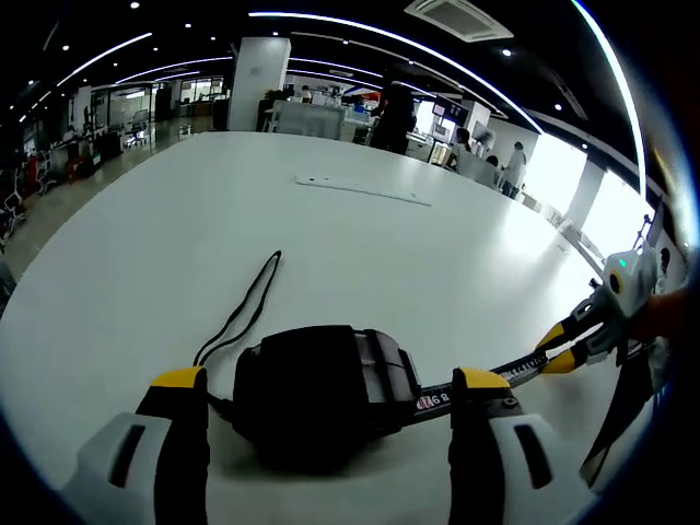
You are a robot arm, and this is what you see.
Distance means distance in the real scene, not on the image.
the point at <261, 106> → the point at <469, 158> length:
4.52 metres
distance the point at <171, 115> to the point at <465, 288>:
6.47 metres
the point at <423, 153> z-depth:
2.92 metres
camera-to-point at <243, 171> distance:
0.41 metres
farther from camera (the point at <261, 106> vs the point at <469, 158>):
the point at <261, 106>
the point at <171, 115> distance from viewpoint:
3.49 metres
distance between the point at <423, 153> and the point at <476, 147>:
1.42 metres
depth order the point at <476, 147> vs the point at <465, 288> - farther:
the point at <476, 147>
